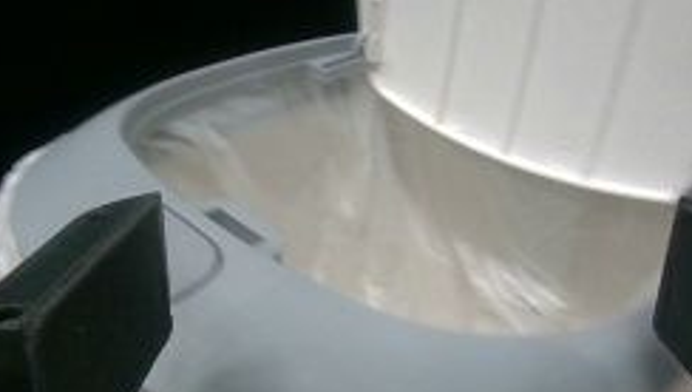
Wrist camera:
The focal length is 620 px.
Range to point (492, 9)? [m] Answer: Approximately 0.222 meters.
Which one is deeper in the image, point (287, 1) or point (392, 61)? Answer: Farther: point (287, 1)
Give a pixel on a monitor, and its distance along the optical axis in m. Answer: I don't see the monitor anywhere in the frame.
